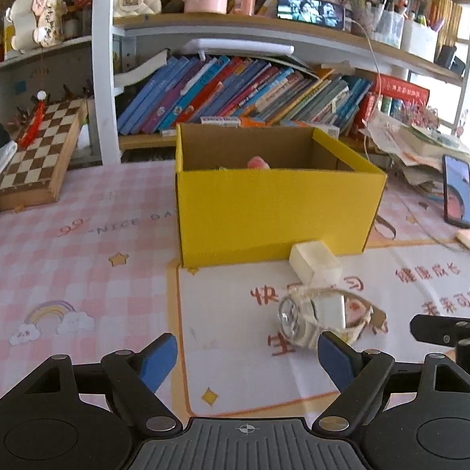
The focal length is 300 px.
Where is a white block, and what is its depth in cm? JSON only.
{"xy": [315, 261], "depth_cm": 31.6}
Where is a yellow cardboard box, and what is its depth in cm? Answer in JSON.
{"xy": [275, 215], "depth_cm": 31.0}
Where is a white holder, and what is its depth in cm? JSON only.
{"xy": [330, 312], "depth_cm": 24.0}
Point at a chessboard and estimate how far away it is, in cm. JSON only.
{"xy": [40, 152], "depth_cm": 43.0}
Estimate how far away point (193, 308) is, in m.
0.289
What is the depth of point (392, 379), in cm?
8.4
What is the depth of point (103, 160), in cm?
56.4
